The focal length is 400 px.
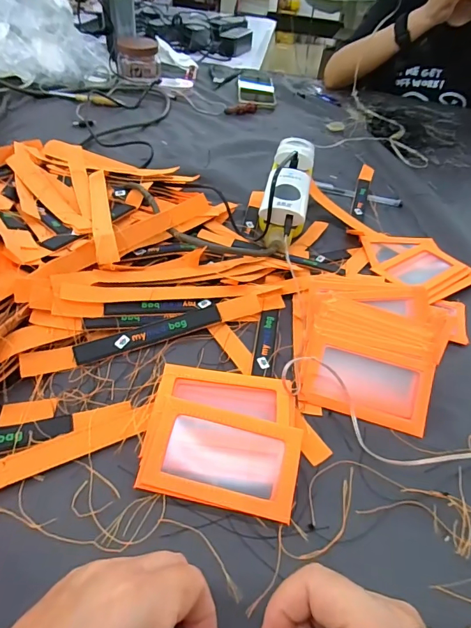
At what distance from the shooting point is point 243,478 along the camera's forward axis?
0.29 metres

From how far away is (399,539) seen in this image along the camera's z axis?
274mm

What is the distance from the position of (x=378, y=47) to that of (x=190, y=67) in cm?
41.4

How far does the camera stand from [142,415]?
31.3 centimetres

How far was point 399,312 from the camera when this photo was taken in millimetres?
387

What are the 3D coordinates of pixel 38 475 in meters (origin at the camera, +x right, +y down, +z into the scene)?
(-0.138, 0.113, 0.280)

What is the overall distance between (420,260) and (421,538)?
0.33 m

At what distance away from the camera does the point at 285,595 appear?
0.20 metres

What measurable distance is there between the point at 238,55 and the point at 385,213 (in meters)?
0.78

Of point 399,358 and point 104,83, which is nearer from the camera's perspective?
point 399,358

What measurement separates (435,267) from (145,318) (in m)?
0.35

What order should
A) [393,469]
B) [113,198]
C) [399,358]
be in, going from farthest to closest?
1. [113,198]
2. [399,358]
3. [393,469]

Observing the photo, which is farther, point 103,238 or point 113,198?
point 113,198

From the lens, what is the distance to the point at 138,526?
0.866 feet

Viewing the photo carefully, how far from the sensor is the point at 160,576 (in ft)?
0.61

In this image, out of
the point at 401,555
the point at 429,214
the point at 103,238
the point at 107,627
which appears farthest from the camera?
the point at 429,214

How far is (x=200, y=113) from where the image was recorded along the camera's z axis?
774 mm

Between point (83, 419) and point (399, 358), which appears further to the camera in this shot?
point (399, 358)

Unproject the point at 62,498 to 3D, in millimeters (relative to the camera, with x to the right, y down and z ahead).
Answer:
(-118, 125, 272)

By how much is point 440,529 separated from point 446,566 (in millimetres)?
23

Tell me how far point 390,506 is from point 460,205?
502 millimetres

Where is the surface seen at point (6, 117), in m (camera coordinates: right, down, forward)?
(-0.384, -0.331, 0.673)

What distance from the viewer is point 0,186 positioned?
48.1 centimetres
